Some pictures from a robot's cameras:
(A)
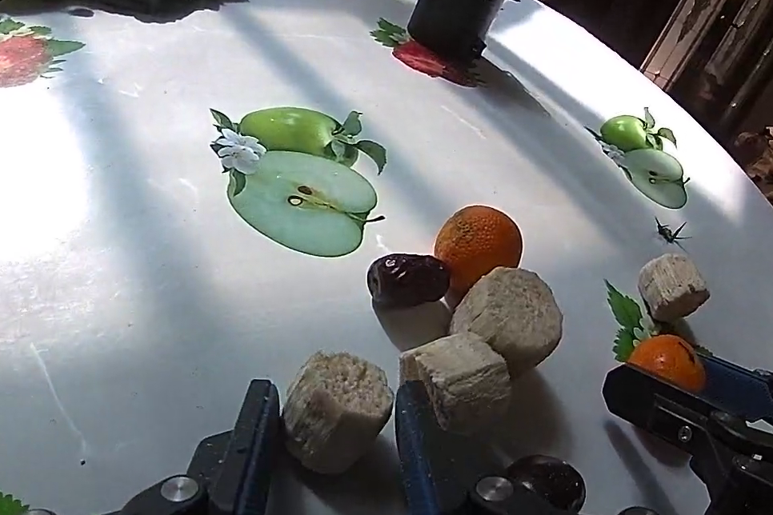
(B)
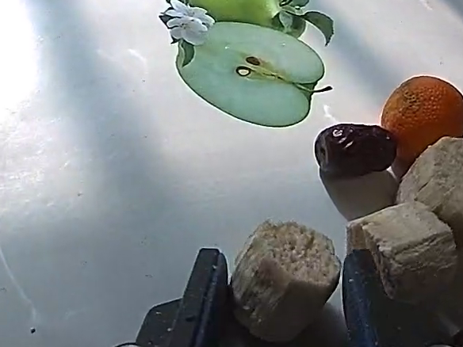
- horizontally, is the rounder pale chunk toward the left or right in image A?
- Right
